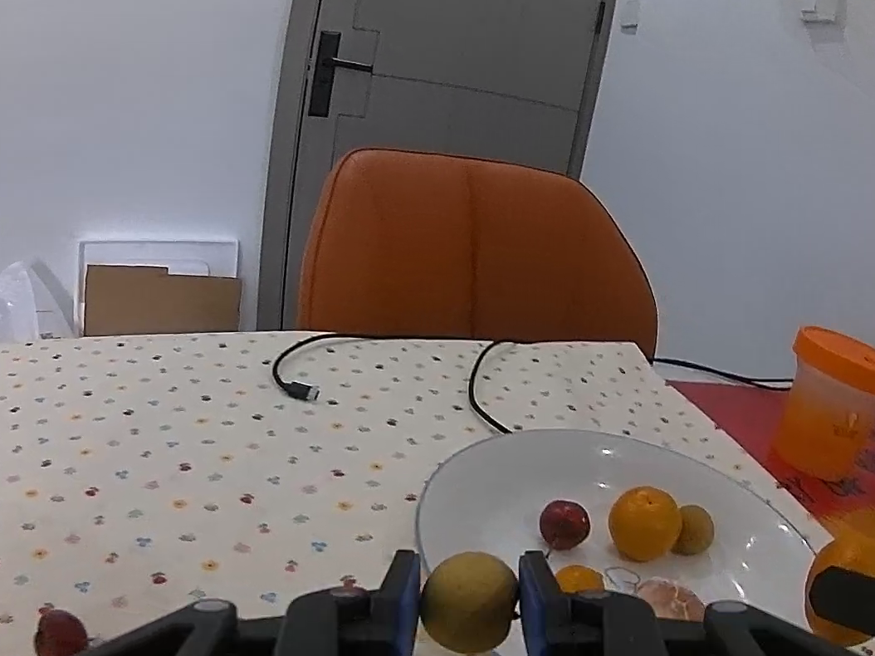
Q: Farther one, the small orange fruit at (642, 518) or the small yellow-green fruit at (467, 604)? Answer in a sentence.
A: Measured from the camera, the farther of the small orange fruit at (642, 518) and the small yellow-green fruit at (467, 604) is the small orange fruit.
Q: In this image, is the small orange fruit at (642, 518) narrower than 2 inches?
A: Yes
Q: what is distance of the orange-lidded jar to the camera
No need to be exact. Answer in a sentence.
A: In this image, the depth of the orange-lidded jar is roughly 16 inches.
